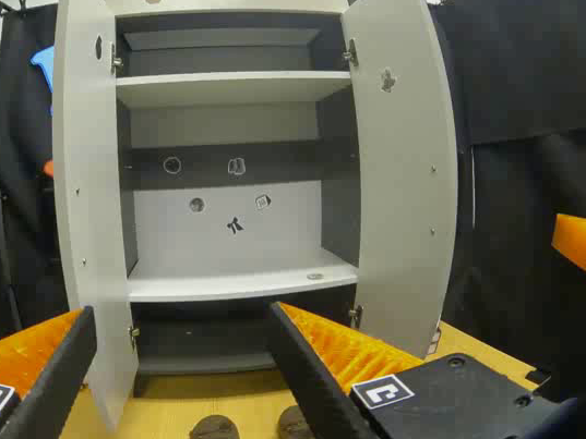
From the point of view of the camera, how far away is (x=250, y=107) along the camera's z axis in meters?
0.830

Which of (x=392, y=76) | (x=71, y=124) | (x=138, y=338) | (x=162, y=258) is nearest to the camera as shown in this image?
(x=71, y=124)

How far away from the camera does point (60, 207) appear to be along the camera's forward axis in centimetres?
29.6

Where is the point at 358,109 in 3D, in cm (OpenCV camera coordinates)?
(13.2, -22.5, 62.2)

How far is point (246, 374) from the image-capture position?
0.781m

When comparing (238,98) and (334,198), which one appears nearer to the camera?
(238,98)

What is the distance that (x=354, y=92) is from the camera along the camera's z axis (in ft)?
2.054

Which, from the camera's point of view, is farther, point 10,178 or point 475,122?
point 475,122

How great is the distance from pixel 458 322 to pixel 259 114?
128.5 cm

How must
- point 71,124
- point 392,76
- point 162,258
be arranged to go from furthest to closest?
1. point 162,258
2. point 392,76
3. point 71,124

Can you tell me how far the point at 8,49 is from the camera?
75.6cm

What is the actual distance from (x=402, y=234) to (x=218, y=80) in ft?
1.416

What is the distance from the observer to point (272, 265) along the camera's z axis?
794 mm

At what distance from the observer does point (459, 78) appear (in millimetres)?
1229

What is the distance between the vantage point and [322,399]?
0.096 meters

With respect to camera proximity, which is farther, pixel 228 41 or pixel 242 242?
pixel 242 242

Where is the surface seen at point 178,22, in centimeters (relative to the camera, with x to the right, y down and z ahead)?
(-20.4, -43.6, 54.9)

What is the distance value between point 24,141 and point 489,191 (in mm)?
1715

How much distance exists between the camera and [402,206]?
0.534 meters

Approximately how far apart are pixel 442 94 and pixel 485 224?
106.3cm

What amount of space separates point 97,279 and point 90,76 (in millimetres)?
307

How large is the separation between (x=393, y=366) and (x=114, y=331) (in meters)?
0.474

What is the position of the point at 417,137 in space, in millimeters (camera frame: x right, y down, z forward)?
(185, -122, 471)
